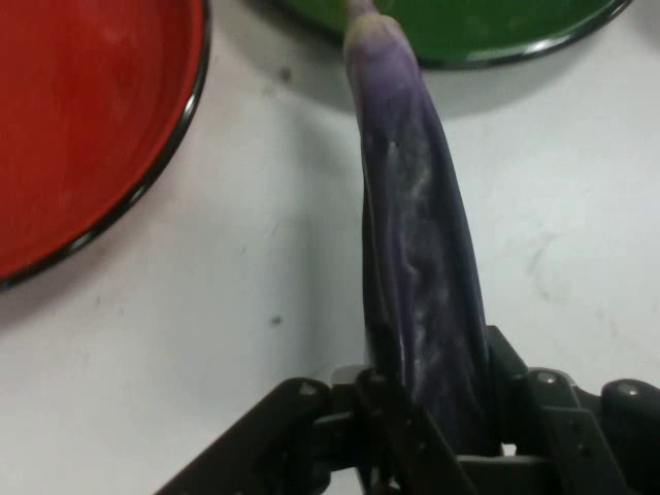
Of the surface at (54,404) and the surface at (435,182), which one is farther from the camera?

The surface at (54,404)

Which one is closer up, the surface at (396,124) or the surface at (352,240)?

The surface at (396,124)

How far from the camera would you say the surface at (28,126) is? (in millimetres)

270 mm

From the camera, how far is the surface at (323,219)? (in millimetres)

276 mm

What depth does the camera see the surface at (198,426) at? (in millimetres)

249 mm

